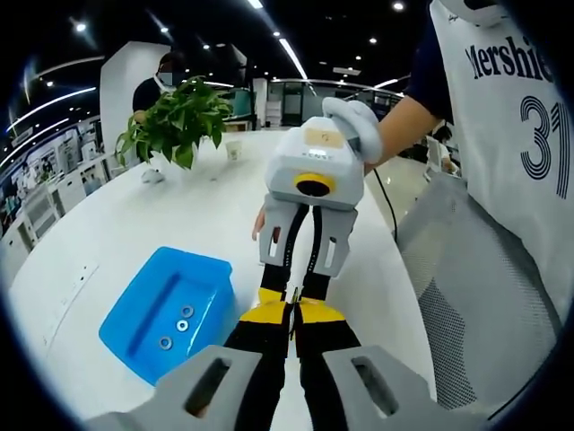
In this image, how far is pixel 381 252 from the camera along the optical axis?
0.998 ft

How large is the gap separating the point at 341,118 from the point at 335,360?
0.15 m

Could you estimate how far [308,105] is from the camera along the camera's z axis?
5454mm

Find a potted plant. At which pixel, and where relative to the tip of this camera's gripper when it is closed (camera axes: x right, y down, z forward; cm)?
(179, 121), offset (-28.2, -29.8, 25.8)

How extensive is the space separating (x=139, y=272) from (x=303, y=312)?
0.22 m

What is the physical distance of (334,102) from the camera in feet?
0.41

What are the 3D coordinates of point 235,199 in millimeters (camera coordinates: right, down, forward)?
(-137, -42, 456)

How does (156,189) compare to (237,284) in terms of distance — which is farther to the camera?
(156,189)

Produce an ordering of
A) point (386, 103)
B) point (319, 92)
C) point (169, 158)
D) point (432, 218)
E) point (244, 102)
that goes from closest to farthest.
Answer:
point (432, 218), point (169, 158), point (244, 102), point (386, 103), point (319, 92)

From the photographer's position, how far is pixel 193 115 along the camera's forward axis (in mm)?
422

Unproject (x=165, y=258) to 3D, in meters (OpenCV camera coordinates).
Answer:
(-0.180, 0.059, 0.225)

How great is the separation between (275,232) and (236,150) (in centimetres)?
63.0

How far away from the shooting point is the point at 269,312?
95mm

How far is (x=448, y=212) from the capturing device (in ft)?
0.78

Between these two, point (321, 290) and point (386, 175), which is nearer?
point (321, 290)

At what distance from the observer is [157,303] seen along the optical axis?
19.5cm

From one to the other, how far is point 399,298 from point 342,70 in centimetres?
621.0

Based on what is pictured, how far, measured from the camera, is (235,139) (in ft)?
3.99
